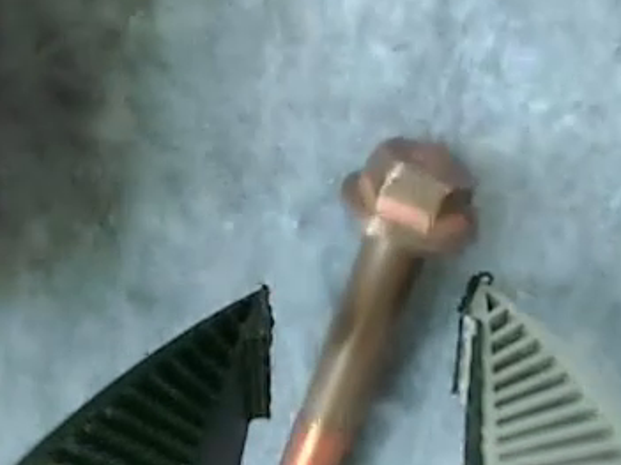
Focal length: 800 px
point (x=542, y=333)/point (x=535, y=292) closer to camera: Point (x=542, y=333)
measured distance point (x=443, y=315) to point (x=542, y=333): 1.1 in
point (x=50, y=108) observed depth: 5.1 in
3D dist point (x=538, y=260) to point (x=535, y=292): 0.2 in
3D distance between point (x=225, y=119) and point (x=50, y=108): 1.1 in
